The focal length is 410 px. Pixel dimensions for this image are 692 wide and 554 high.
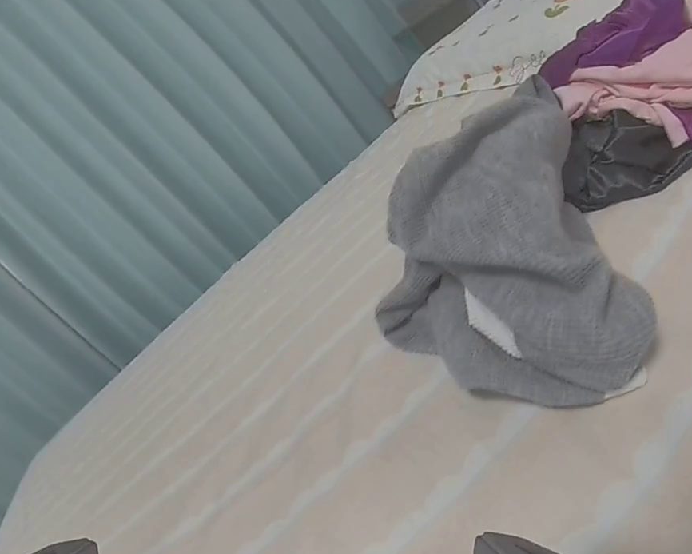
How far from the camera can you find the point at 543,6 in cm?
60.7

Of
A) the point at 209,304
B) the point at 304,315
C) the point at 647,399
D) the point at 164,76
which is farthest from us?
the point at 164,76

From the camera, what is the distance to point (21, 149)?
107.8 centimetres

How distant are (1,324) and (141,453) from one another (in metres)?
1.158

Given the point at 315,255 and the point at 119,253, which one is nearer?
the point at 315,255

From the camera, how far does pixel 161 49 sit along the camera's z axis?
1166mm

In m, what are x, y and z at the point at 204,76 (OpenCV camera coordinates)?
(-0.431, -0.655, 1.232)

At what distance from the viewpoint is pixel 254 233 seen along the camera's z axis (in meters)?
1.404

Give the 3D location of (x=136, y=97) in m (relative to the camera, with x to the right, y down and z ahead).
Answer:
(-0.640, -0.590, 1.176)

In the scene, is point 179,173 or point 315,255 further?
point 179,173

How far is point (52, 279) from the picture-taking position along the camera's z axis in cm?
120.1

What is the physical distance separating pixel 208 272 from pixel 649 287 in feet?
4.335

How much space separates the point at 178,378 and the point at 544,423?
23.46 inches

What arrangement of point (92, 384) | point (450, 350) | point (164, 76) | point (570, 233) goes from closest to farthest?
point (570, 233) < point (450, 350) < point (164, 76) < point (92, 384)

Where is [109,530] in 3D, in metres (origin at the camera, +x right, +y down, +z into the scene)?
(-0.276, 0.299, 0.383)

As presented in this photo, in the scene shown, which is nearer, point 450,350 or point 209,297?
point 450,350

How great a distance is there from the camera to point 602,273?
19.1 cm

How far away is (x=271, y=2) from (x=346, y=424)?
4.655ft

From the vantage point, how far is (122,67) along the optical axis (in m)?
1.139

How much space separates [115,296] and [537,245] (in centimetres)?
139.9

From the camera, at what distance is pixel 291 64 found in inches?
51.81

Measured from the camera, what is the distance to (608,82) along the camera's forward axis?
0.321m

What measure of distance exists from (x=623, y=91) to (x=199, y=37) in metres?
1.276
